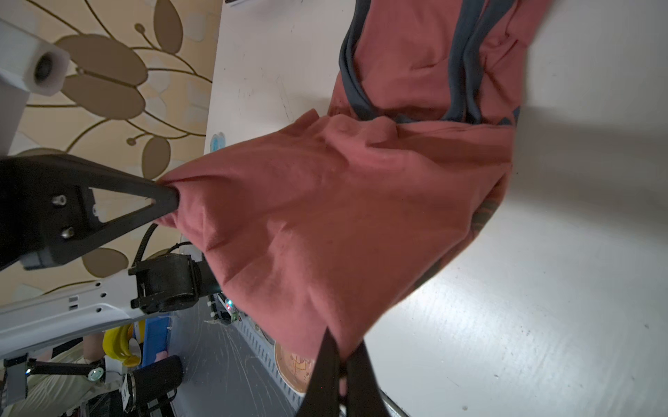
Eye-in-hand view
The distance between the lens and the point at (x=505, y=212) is 0.191 m.
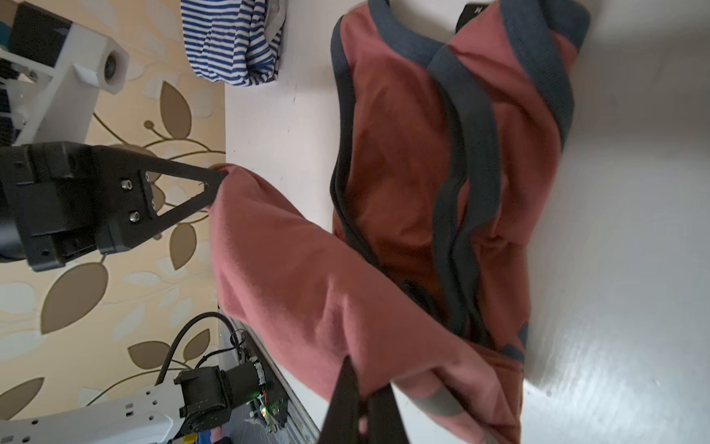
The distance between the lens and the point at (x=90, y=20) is 0.505 m.
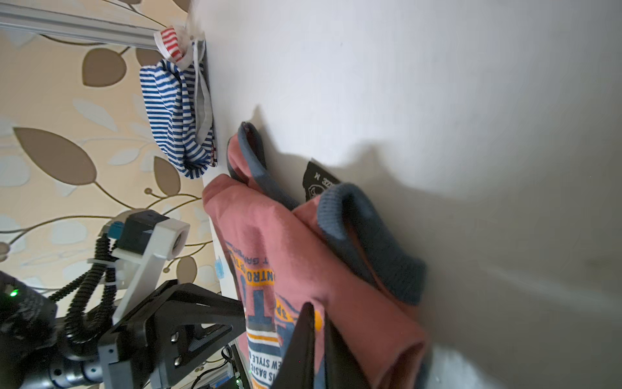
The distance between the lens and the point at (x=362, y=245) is 0.095 m.
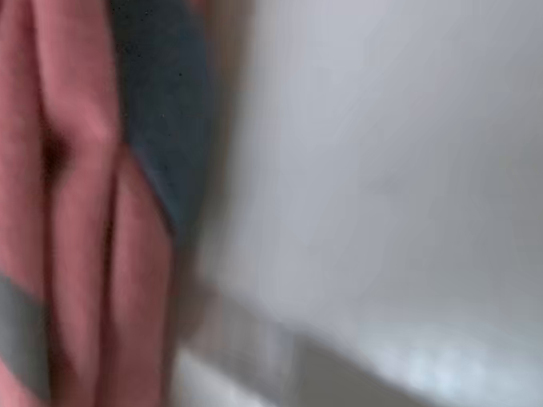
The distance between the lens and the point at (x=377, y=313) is 0.082 m.
